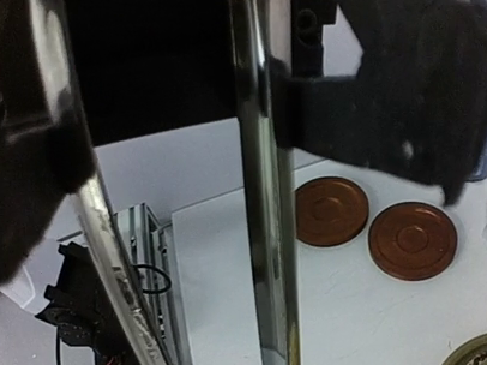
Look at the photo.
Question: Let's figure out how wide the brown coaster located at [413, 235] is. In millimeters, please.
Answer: To grasp the brown coaster located at [413, 235], the gripper must open about 106 millimetres.

